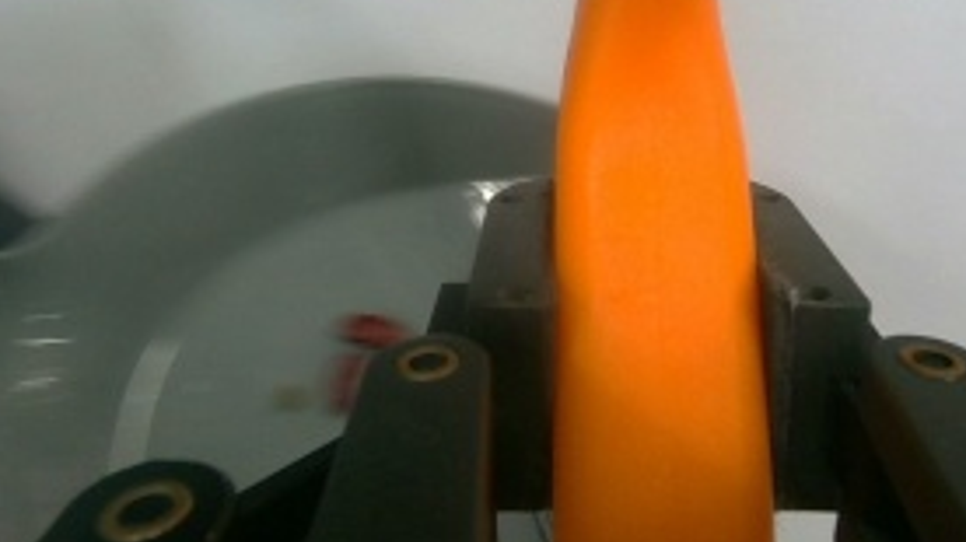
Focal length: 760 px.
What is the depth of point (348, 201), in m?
0.22
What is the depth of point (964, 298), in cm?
19.1
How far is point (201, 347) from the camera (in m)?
0.20
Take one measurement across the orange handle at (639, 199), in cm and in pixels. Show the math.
Real size ≈ 2.2 cm
Endpoints: (558, 199), (747, 199)
Size in the image = 747 − 558 = 189 px
